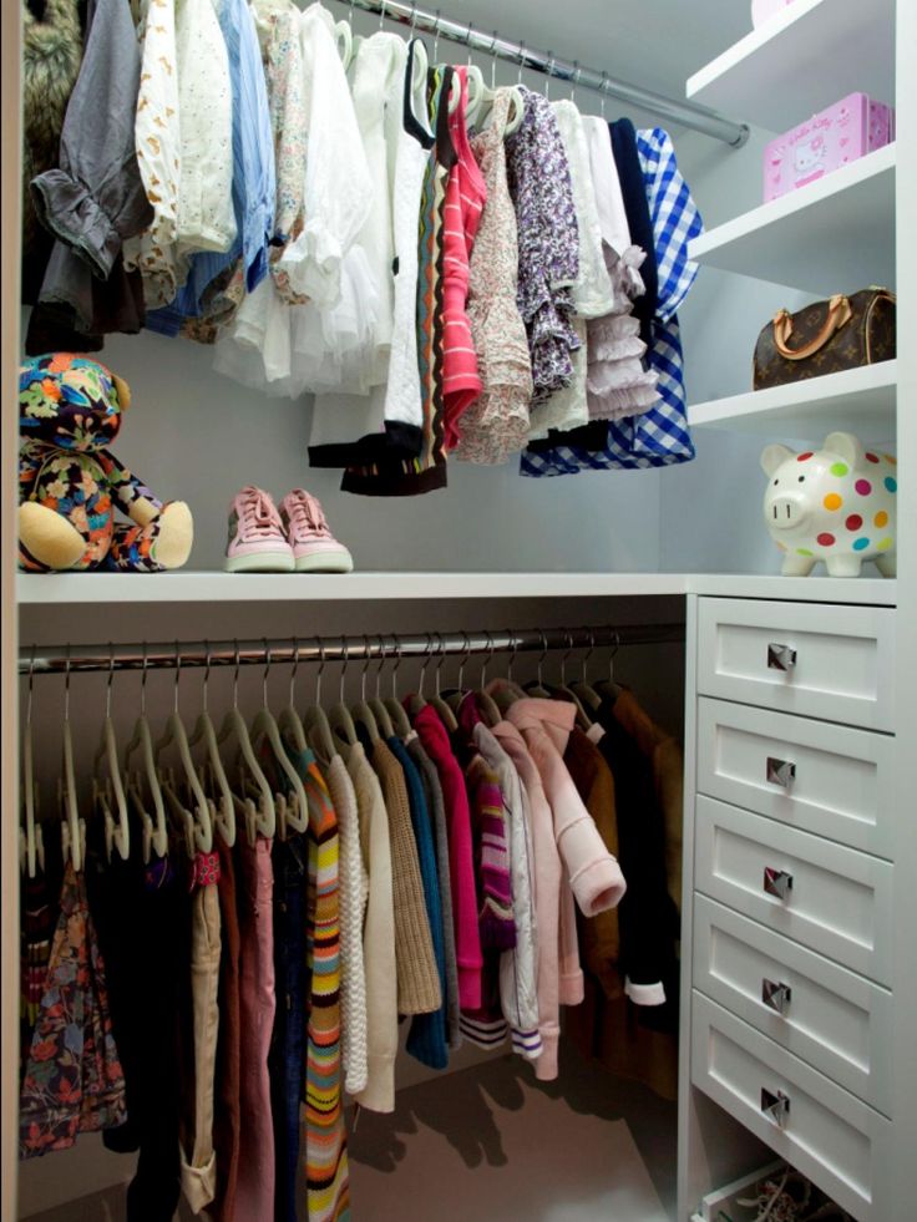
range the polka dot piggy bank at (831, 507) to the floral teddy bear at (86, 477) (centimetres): 105
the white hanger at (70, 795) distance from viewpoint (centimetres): 128
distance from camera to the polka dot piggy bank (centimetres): 142
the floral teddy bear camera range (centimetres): 123
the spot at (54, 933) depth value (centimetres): 127
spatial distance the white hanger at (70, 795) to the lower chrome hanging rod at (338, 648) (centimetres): 48
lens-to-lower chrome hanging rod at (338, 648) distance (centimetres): 158
